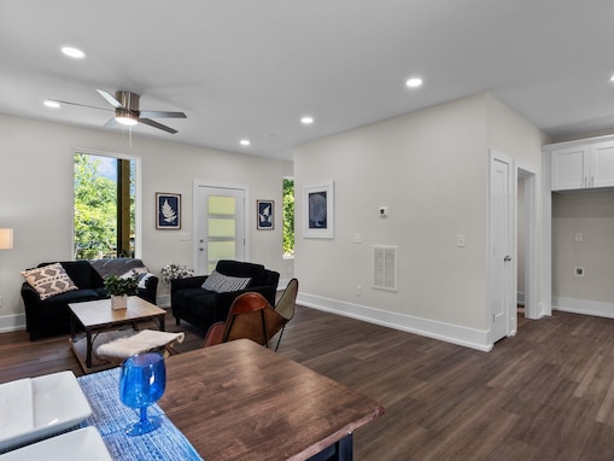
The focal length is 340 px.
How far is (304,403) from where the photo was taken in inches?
34.6

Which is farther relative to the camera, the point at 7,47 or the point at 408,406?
the point at 7,47

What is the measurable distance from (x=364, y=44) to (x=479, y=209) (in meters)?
2.02

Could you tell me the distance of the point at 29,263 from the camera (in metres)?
4.70

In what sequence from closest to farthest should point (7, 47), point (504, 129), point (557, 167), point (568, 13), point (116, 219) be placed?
point (568, 13), point (7, 47), point (504, 129), point (557, 167), point (116, 219)

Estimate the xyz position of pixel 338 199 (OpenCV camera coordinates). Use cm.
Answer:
(49, -46, 520)

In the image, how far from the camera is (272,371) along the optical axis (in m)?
1.08

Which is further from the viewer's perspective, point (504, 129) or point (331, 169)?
point (331, 169)

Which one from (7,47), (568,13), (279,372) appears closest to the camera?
(279,372)

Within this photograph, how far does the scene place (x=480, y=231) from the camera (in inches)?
138

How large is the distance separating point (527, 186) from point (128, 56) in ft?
16.1

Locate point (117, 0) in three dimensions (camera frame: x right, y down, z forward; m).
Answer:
(-1.21, -1.48, 2.32)

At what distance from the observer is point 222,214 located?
6436 mm

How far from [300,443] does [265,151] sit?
20.0 feet

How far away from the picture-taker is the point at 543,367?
3.00m

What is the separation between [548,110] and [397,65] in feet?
7.50

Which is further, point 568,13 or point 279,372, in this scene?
point 568,13

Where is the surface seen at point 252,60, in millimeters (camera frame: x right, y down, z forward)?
(-461, -1473, 3051)

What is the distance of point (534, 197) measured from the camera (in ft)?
14.9

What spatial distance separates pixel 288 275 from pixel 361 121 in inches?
153

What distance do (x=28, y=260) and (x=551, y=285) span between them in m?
7.42

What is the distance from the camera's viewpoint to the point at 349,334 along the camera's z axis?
13.3 ft

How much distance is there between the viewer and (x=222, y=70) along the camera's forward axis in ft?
10.7
